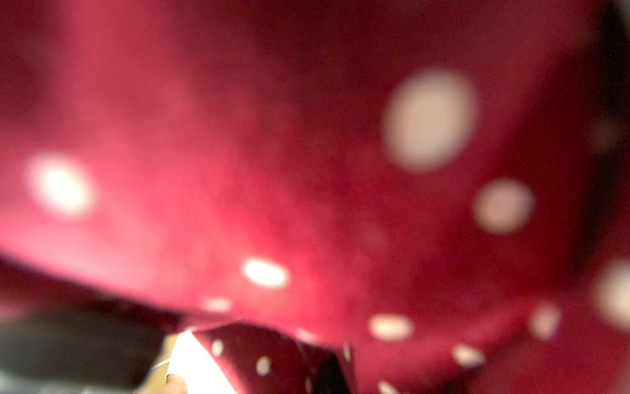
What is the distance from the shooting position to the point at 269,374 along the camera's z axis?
0.200 ft

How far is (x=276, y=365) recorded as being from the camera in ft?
0.207

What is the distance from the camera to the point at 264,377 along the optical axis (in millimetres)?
60

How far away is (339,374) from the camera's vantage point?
2.37 inches

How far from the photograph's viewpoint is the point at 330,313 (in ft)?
0.177

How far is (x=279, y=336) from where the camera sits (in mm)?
65
